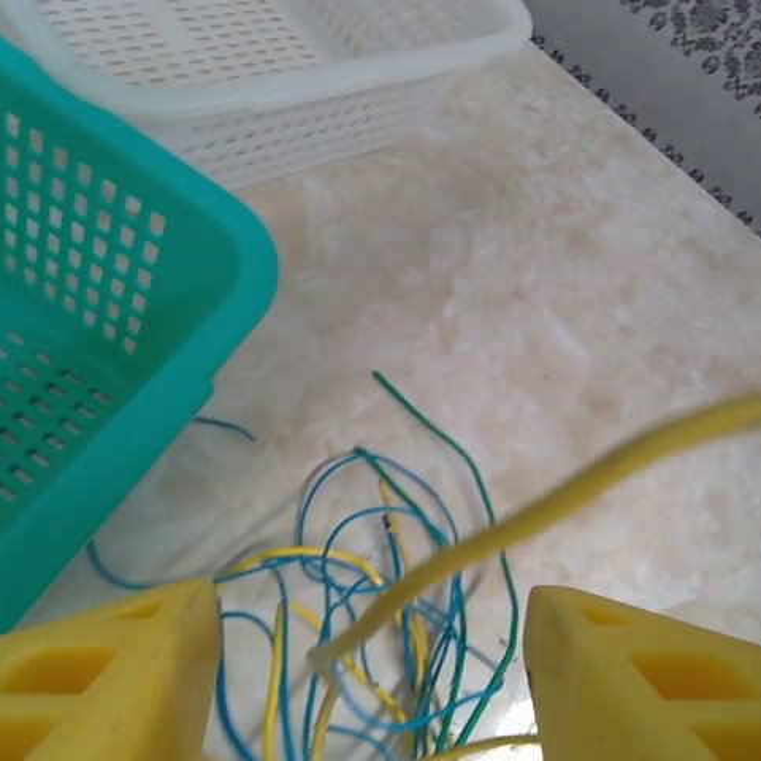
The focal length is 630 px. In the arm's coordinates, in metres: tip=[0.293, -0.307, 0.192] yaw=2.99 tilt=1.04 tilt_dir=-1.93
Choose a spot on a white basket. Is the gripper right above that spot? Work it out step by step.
White basket: at (257, 87)
Spot straight below the gripper: (219, 701)
Error right in the picture ≈ -0.028 m, ignoring height (the point only appears right of the landing spot because of the viewpoint)
Error up in the picture ≈ 0.201 m
Picture right, in the arm's axes = (cos(yaw), sin(yaw)) = (cos(2.99), sin(2.99)) = (-0.989, 0.151)
Picture up, in the arm's axes = (-sin(yaw), cos(yaw)) = (-0.151, -0.989)
Move = error right * picture right + error up * picture up = -0.028 * (-0.989, 0.151) + 0.201 * (-0.151, -0.989) = (-0.003, -0.203) m
Goal = tip + move = (0.293, -0.307) + (-0.003, -0.203) = (0.290, -0.510) m
Distance to move = sqrt((-0.003)^2 + (-0.203)^2) = 0.203 m
Lined up (within 0.02 m)? 0.203 >= 0.02, so no
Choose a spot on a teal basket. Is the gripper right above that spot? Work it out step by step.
Teal basket: at (67, 281)
Spot straight below the gripper: (219, 701)
Error right in the picture ≈ -0.088 m
Error up in the picture ≈ 0.152 m
Picture right, in the arm's axes = (cos(yaw), sin(yaw)) = (cos(2.99), sin(2.99)) = (-0.989, 0.151)
Picture up, in the arm's axes = (-sin(yaw), cos(yaw)) = (-0.151, -0.989)
Move = error right * picture right + error up * picture up = -0.088 * (-0.989, 0.151) + 0.152 * (-0.151, -0.989) = (0.064, -0.164) m
Goal = tip + move = (0.293, -0.307) + (0.064, -0.164) = (0.357, -0.471) m
Distance to move = sqrt(0.064^2 + (-0.164)^2) = 0.176 m
Lined up (within 0.02 m)? 0.176 >= 0.02, so no
